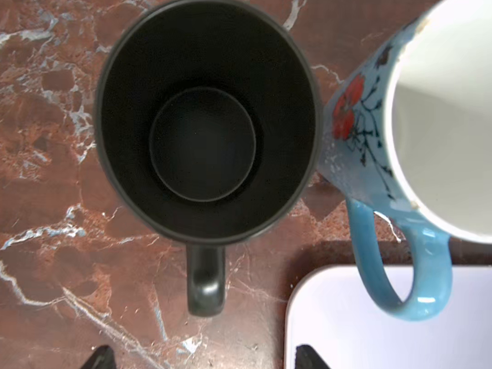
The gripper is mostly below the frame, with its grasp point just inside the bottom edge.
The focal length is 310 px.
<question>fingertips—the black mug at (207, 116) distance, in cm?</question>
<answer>13.8</answer>
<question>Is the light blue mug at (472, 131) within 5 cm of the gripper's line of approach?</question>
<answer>no</answer>
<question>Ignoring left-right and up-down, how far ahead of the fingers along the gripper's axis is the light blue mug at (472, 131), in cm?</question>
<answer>7.6</answer>
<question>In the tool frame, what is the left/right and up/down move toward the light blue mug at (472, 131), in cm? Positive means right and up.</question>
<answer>[12.7, 4.6]</answer>
